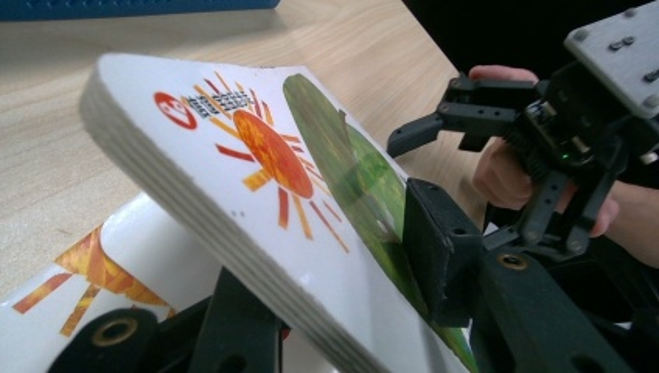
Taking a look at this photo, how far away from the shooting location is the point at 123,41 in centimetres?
15.1

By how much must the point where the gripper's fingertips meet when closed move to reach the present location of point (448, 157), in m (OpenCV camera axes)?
(0.103, -0.033, 0.207)

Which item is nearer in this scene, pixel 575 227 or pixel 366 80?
pixel 575 227

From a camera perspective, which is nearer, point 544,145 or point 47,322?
point 47,322

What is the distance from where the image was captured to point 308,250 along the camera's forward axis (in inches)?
2.54

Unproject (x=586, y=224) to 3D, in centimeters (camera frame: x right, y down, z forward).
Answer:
(14.2, 2.1, 18.3)

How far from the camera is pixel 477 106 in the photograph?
220mm

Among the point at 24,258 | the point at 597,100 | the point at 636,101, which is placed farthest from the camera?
the point at 597,100

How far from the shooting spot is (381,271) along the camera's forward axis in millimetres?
84

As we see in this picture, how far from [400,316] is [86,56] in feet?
0.504

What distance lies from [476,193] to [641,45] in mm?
174

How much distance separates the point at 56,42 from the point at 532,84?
25.6 centimetres

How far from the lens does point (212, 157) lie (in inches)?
2.26

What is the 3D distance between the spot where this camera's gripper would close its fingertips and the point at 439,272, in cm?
4.1

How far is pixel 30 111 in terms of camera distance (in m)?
0.114

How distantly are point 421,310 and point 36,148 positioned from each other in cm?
13.1

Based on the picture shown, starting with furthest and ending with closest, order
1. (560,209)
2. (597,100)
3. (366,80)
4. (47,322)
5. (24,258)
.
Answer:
(366,80), (560,209), (597,100), (24,258), (47,322)

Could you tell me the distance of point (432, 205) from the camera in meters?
0.087

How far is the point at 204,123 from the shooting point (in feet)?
0.204

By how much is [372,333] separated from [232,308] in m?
0.027

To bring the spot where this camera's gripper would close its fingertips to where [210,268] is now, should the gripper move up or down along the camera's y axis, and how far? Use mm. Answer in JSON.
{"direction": "down", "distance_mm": 19}

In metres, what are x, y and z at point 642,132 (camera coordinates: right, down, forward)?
(0.166, -0.028, 0.176)

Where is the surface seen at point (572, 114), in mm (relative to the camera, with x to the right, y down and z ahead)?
(140, -41, 191)

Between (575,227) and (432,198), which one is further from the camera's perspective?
(575,227)

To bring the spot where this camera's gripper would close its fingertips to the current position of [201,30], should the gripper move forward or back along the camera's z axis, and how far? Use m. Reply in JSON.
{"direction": "forward", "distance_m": 0.074}

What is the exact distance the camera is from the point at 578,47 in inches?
6.75

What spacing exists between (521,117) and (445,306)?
179mm
